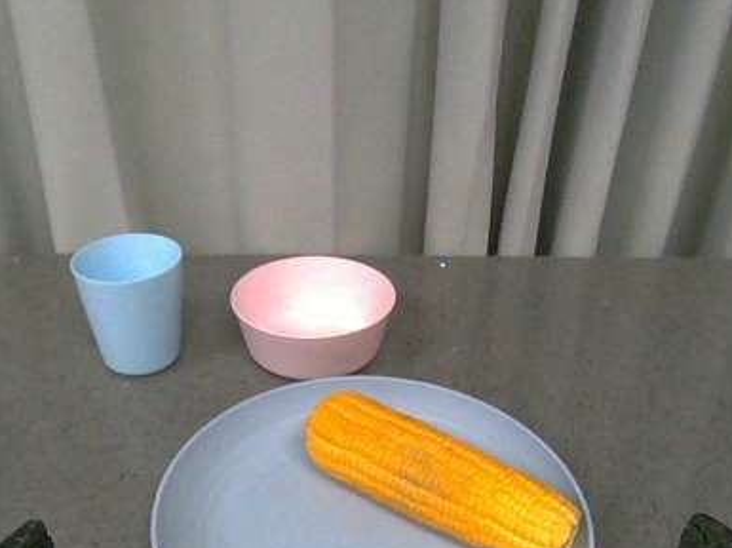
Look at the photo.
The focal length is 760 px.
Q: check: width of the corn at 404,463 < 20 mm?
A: No
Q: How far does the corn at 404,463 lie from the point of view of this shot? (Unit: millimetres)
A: About 399 mm
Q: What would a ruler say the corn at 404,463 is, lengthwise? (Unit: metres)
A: About 0.152 m
